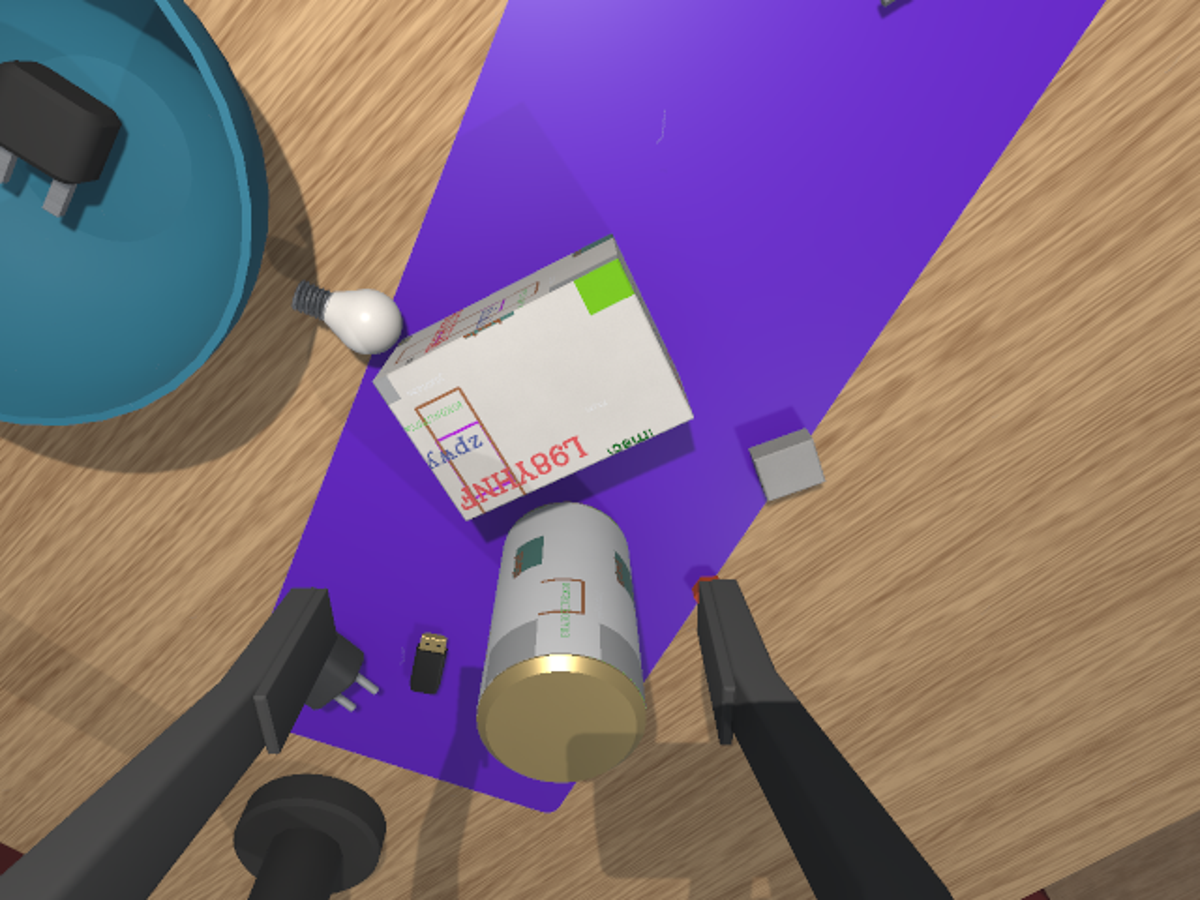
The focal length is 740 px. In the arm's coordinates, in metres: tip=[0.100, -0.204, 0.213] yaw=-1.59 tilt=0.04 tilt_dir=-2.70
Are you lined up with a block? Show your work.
Block: pixel (788, 464)
Going straight down, the gripper lands at: (543, 374)
Offset right in the picture ≈ 0.113 m
Offset up in the picture ≈ -0.064 m
Picture right, in the arm's axes = (cos(yaw), sin(yaw)) = (cos(-1.59), sin(-1.59)) = (-0.019, -1.000)
Picture up, in the arm's axes = (-sin(yaw), cos(yaw)) = (1.000, -0.019)
Move = offset right × picture right + offset up × picture up = 0.113 × (-0.019, -1.000) + (-0.064) × (1.000, -0.019) = (-0.066, -0.112) m
Target = tip + move = (0.100, -0.204) + (-0.066, -0.112) = (0.034, -0.316) m
Length of the move = √((-0.066)² + (-0.112)²) = 0.130 m
Lined up (within 0.02 m)? 0.130 ≥ 0.02, so no
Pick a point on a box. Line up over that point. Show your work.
Box: pixel (535, 381)
Going straight down, the gripper lands at: (543, 374)
Offset right in the picture ≈ -0.004 m
Offset up in the picture ≈ -0.002 m
Picture right, in the arm's axes = (cos(yaw), sin(yaw)) = (cos(-1.59), sin(-1.59)) = (-0.019, -1.000)
Picture up, in the arm's axes = (-sin(yaw), cos(yaw)) = (1.000, -0.019)
Move = offset right × picture right + offset up × picture up = -0.004 × (-0.019, -1.000) + (-0.002) × (1.000, -0.019) = (-0.002, 0.004) m
Target = tip + move = (0.100, -0.204) + (-0.002, 0.004) = (0.098, -0.200) m
Length of the move = √((-0.002)² + 0.004²) = 0.004 m
Lined up before the move (within 0.02 m)? 0.004 < 0.02, so yes
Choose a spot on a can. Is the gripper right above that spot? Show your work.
Can: pixel (563, 649)
Going straight down, the gripper lands at: (543, 374)
Offset right in the picture ≈ 0.006 m
Offset up in the picture ≈ -0.087 m
Picture right, in the arm's axes = (cos(yaw), sin(yaw)) = (cos(-1.59), sin(-1.59)) = (-0.019, -1.000)
Picture up, in the arm's axes = (-sin(yaw), cos(yaw)) = (1.000, -0.019)
Move = offset right × picture right + offset up × picture up = 0.006 × (-0.019, -1.000) + (-0.087) × (1.000, -0.019) = (-0.087, -0.004) m
Target = tip + move = (0.100, -0.204) + (-0.087, -0.004) = (0.013, -0.208) m
Length of the move = √((-0.087)² + (-0.004)²) = 0.087 m
Lined up (within 0.02 m)? 0.087 ≥ 0.02, so no
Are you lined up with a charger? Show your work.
Charger: pixel (53, 130)
Going straight down, the gripper lands at: (543, 374)
Offset right in the picture ≈ -0.178 m
Offset up in the picture ≈ 0.091 m
Picture right, in the arm's axes = (cos(yaw), sin(yaw)) = (cos(-1.59), sin(-1.59)) = (-0.019, -1.000)
Picture up, in the arm's axes = (-sin(yaw), cos(yaw)) = (1.000, -0.019)
Move = offset right × picture right + offset up × picture up = -0.178 × (-0.019, -1.000) + 0.091 × (1.000, -0.019) = (0.094, 0.176) m
Target = tip + move = (0.100, -0.204) + (0.094, 0.176) = (0.194, -0.028) m
Length of the move = √(0.094² + 0.176²) = 0.200 m
Lined up (within 0.02 m)? 0.200 ≥ 0.02, so no
